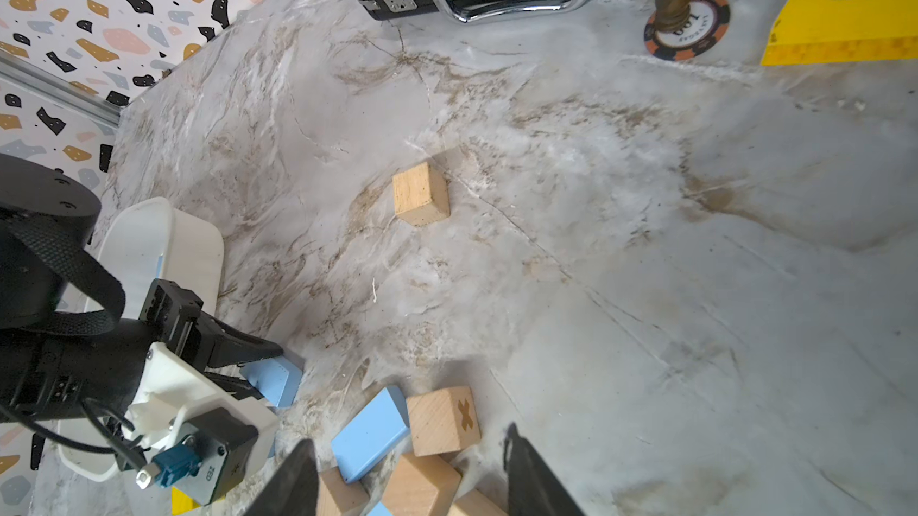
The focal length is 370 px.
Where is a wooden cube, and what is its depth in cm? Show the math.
Position in the image: (444, 420)
Endpoints: (410, 426), (477, 415)
Span in the image = √((477 − 410)² + (426 − 415)²) = 68 px
Actual span ≈ 4.0 cm
Depth = focal length × actual span / span in the image = 370 × 4.0 / 68 = 21.8 cm
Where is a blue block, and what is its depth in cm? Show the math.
Position in the image: (379, 427)
Endpoints: (355, 416), (387, 451)
Span in the image = √((387 − 355)² + (451 − 416)²) = 47 px
Actual span ≈ 3.1 cm
Depth = focal length × actual span / span in the image = 370 × 3.1 / 47 = 24.4 cm
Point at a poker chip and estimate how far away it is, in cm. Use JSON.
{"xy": [679, 45], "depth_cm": 20.8}
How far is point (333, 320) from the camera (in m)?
0.301
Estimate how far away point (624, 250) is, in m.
0.202
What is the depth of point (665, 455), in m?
0.173
